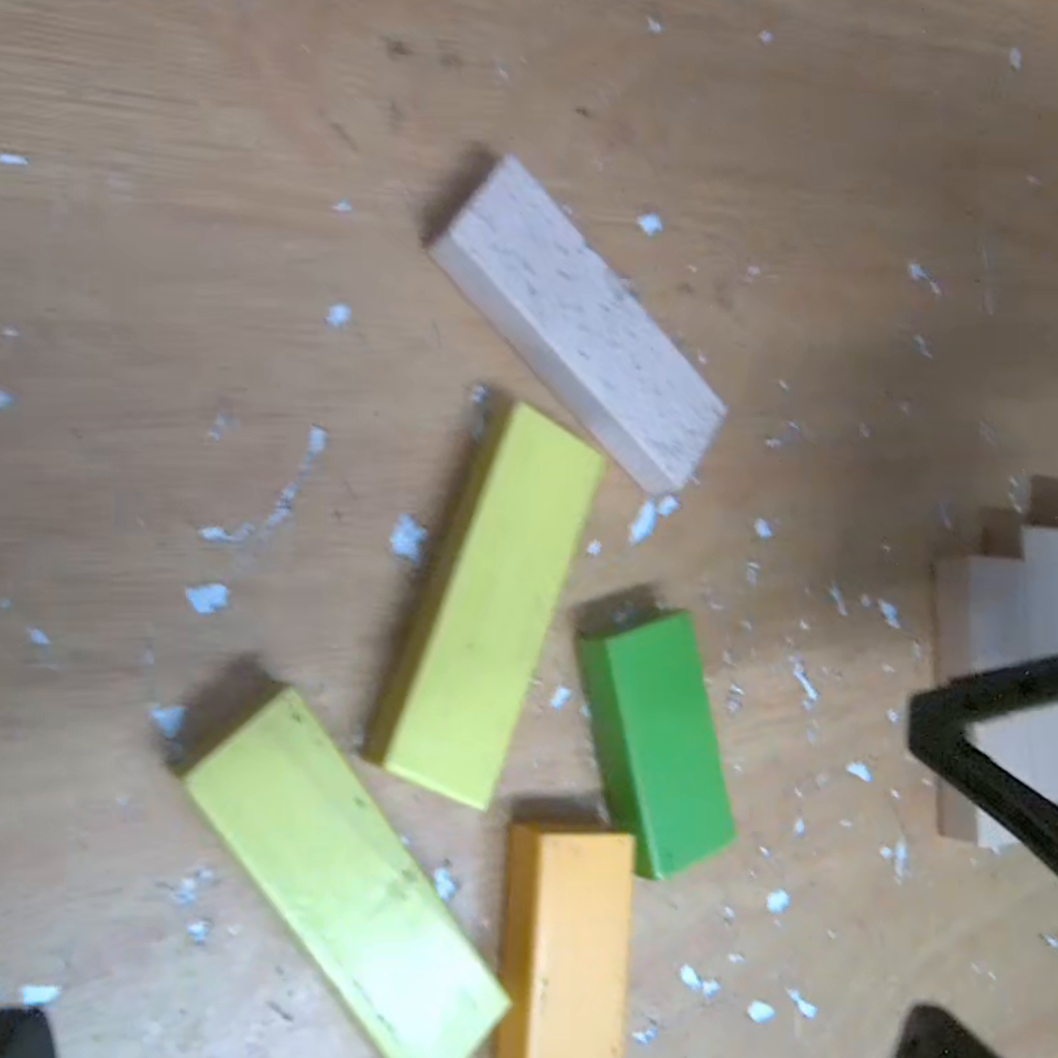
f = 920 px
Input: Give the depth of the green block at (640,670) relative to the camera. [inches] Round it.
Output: 9 inches.
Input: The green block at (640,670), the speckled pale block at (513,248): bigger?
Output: The speckled pale block.
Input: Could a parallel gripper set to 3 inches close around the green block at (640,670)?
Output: Yes.
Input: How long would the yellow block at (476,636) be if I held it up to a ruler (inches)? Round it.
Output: 3 inches.
